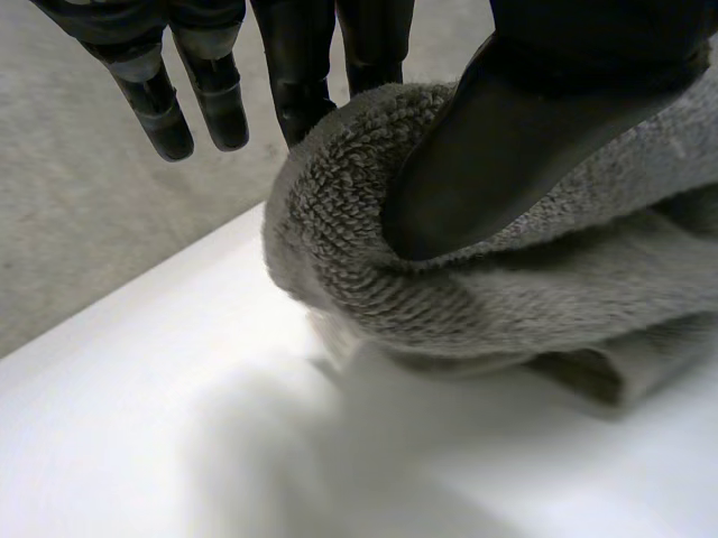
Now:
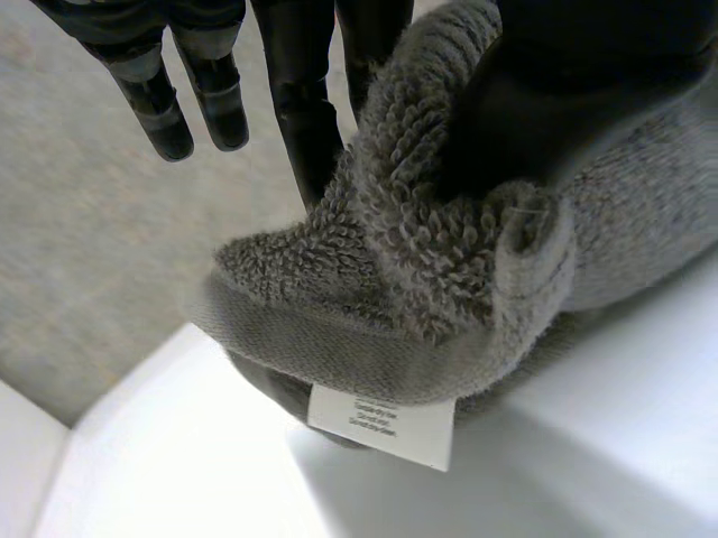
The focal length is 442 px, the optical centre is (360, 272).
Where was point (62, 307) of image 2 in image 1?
out of view
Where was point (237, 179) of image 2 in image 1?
[51, 228]
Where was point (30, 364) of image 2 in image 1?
out of view
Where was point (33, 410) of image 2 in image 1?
out of view
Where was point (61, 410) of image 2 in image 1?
out of view
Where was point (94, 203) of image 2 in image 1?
out of view
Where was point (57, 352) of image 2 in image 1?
out of view
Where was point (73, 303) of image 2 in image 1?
out of view
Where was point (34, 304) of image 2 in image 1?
out of view
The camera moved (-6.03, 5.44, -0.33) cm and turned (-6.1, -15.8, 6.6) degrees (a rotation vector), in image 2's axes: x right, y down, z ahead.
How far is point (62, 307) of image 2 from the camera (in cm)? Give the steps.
Same point in image 1: out of view, so can't triangulate
Depth by eye ≈ 61.6 cm
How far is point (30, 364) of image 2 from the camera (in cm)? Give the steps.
Same point in image 1: out of view, so can't triangulate
Depth by eye ≈ 61.1 cm
